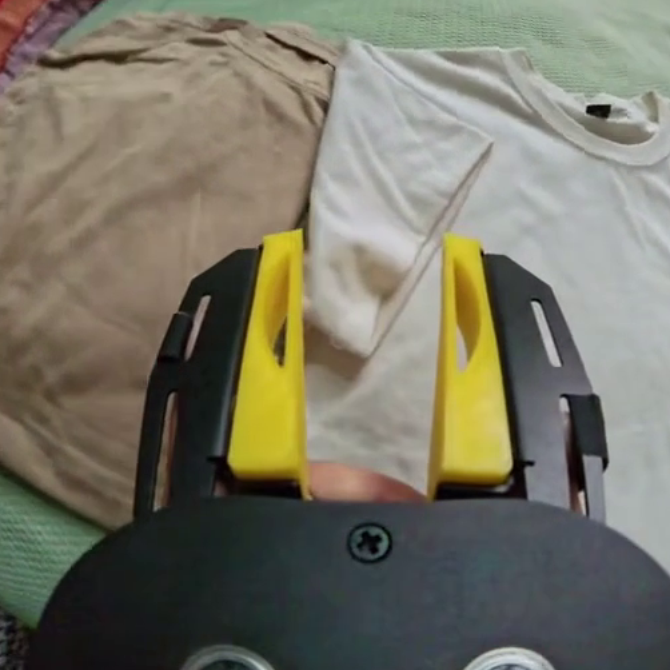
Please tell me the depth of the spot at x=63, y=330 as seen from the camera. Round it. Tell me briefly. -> The spot at x=63, y=330 has a depth from the camera of 21 cm.
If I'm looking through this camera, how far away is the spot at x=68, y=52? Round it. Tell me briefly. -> In this image, the depth of the spot at x=68, y=52 is roughly 25 cm.
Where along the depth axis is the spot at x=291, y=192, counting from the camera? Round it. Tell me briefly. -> The depth of the spot at x=291, y=192 is 25 cm.
